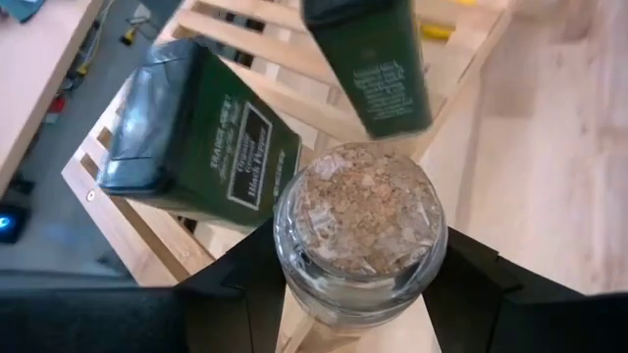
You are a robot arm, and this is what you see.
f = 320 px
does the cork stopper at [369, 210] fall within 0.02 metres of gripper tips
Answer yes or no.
No
